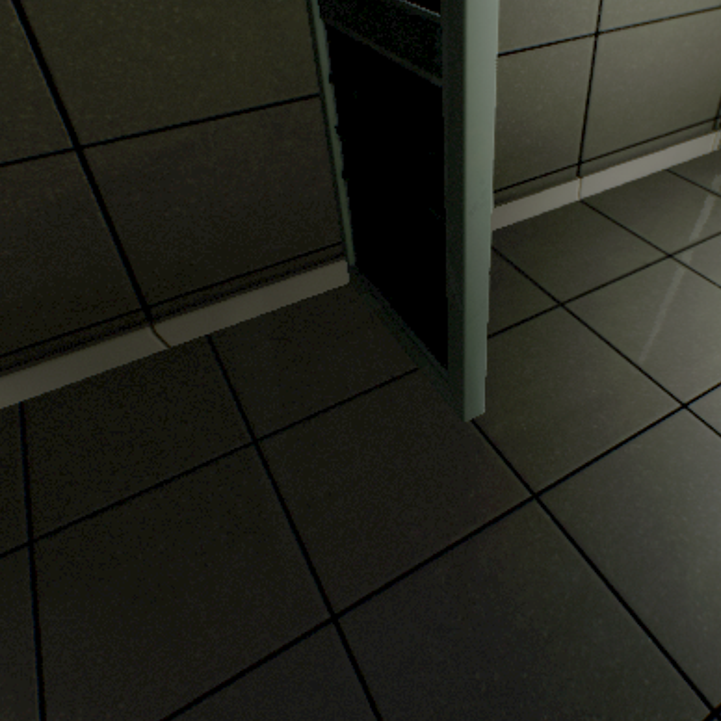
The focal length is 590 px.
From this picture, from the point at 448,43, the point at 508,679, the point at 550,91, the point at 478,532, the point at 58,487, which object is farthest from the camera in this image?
the point at 550,91

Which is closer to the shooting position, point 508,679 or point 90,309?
point 508,679

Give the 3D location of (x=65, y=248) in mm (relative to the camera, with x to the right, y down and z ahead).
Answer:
(-727, -296, 1604)

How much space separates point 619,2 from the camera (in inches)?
70.3

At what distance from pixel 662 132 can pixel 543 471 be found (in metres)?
1.71

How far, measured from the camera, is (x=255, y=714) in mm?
1175

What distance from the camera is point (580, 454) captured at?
1440mm

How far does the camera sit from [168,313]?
1.84 m

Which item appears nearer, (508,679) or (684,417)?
(508,679)

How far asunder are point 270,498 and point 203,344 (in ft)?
2.02

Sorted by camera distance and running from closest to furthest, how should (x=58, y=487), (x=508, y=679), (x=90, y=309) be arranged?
(x=508, y=679) < (x=58, y=487) < (x=90, y=309)

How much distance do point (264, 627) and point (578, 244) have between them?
61.3 inches

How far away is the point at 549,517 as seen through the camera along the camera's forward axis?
4.40 feet

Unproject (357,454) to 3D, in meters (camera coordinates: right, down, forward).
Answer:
(0.01, 0.22, 1.53)

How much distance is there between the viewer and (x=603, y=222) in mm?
2138

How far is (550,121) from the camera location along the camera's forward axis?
1985mm

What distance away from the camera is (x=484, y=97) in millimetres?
967

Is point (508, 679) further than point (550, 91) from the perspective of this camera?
No

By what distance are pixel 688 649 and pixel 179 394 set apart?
1355 millimetres

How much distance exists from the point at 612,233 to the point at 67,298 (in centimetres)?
177

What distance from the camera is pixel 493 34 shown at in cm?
90

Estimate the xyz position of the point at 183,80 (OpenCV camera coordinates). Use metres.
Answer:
(-0.42, -0.68, 1.45)

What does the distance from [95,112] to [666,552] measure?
1.61 m
